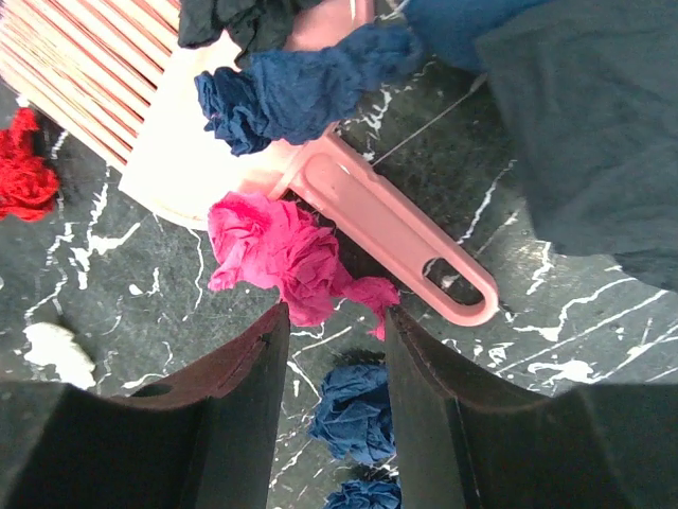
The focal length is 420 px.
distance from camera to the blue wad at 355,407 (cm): 17.0
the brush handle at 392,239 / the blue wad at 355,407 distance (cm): 7.5
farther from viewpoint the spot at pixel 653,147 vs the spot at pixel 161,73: spot at pixel 161,73
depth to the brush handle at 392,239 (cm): 14.0
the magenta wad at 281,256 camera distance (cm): 14.2
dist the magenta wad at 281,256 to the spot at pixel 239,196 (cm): 2.4
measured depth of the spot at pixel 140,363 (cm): 22.8
